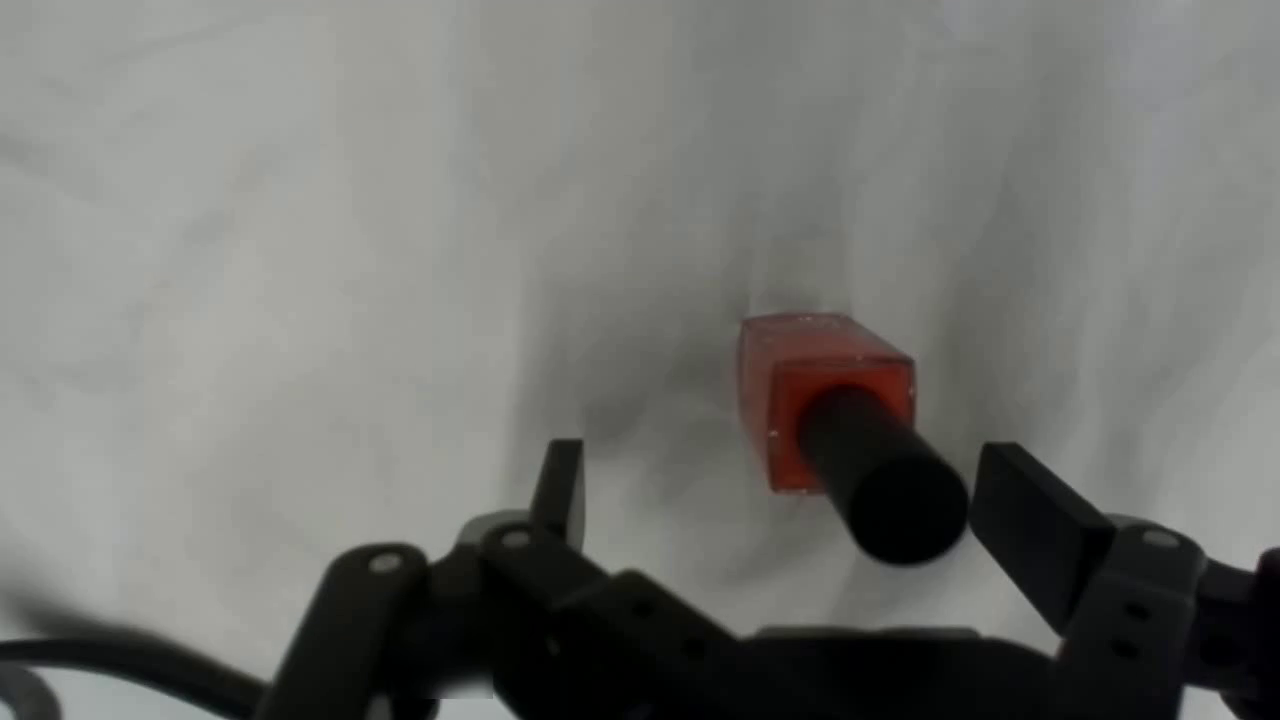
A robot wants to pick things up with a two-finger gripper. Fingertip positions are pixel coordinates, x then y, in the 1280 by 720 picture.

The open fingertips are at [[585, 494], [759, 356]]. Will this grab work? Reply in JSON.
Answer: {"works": false, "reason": "slips"}

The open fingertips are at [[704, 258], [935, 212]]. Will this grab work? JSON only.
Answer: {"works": false, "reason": "misses"}

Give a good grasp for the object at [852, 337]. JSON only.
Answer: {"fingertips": [[756, 497], [946, 367]]}

